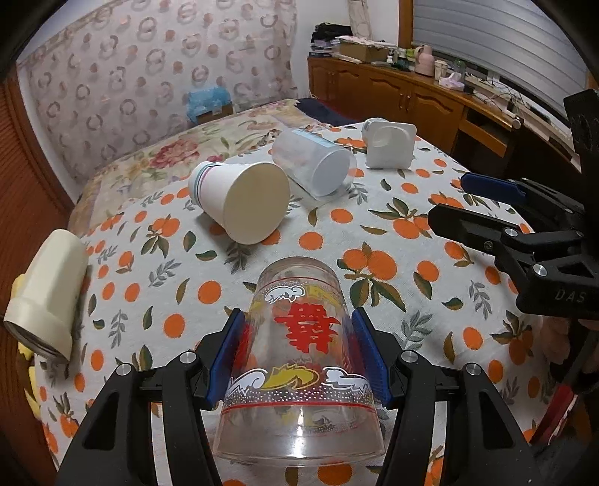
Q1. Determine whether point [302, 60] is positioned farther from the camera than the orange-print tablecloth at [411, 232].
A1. Yes.

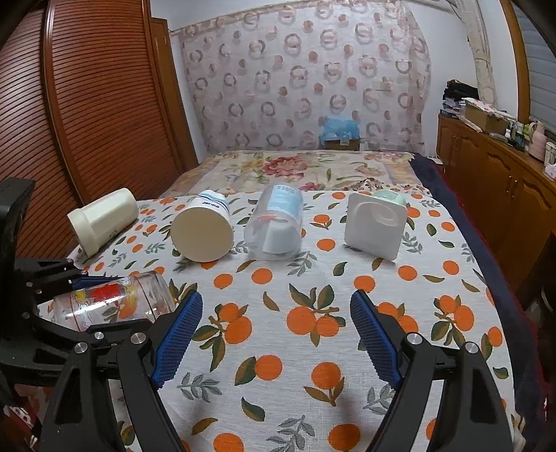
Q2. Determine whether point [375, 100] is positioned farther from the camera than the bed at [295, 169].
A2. Yes.

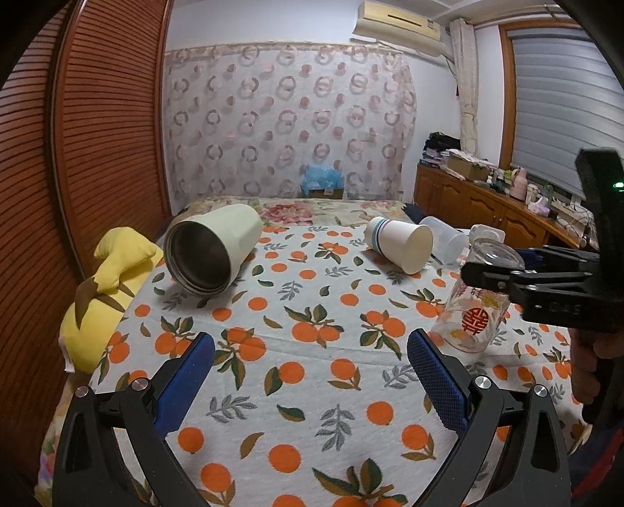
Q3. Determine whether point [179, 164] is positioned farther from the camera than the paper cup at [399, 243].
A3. Yes.

